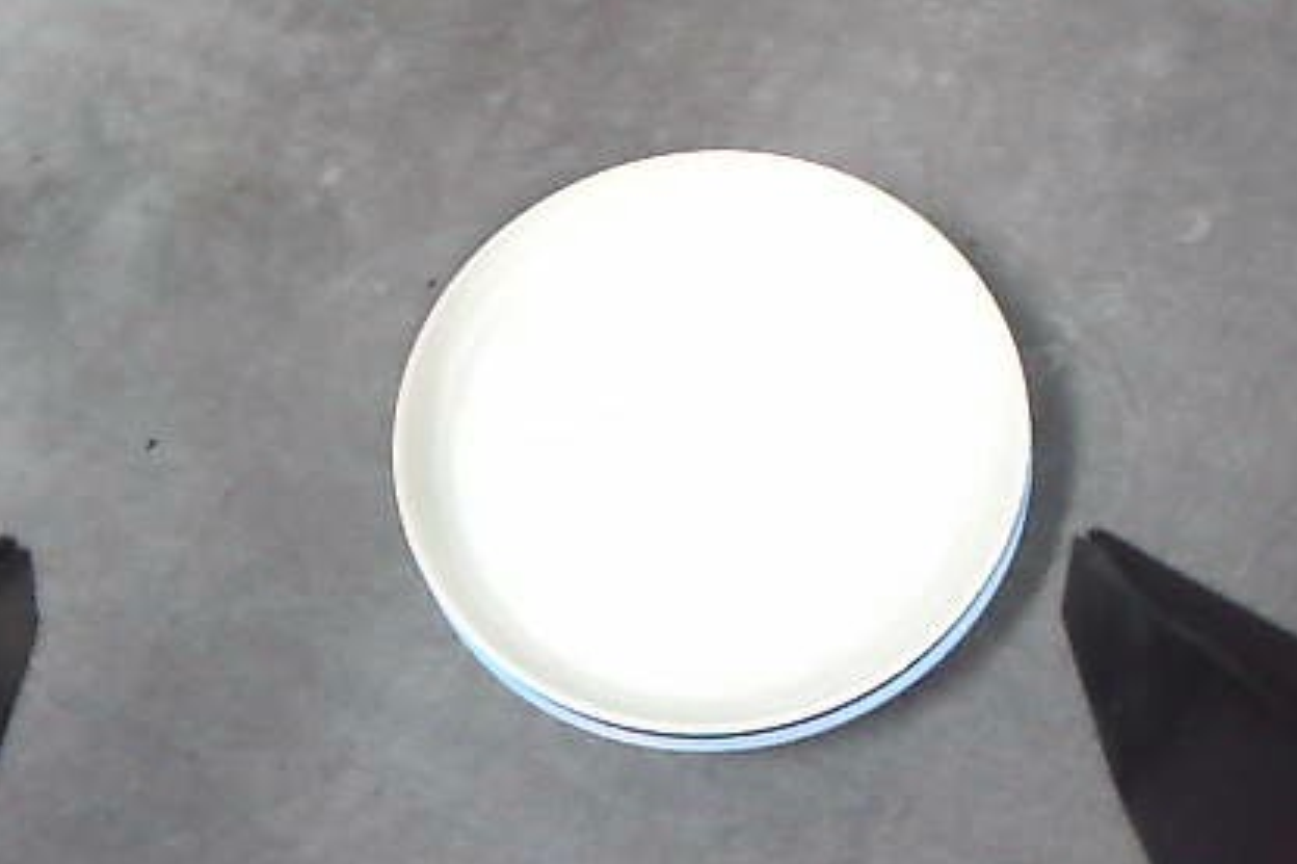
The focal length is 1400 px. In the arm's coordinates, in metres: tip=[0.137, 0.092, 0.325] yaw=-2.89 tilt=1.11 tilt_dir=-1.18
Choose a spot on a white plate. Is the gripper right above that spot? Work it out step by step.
White plate: pixel (715, 419)
Going straight down, the gripper lands: below the picture
Gap right in the picture ≈ -0.024 m
Gap up in the picture ≈ 0.213 m
Picture right, in the arm's axes = (cos(yaw), sin(yaw)) = (cos(-2.89), sin(-2.89)) = (-0.969, -0.249)
Picture up, in the arm's axes = (-sin(yaw), cos(yaw)) = (0.249, -0.969)
Move = gap right × picture right + gap up × picture up = -0.024 × (-0.969, -0.249) + 0.213 × (0.249, -0.969) = (0.076, -0.200) m
New position = tip + move = (0.137, 0.092) + (0.076, -0.200) = (0.213, -0.108) m
Length of the move = √(0.076² + (-0.200)²) = 0.214 m
Lined up (within 0.02 m)? 0.214 ≥ 0.02, so no
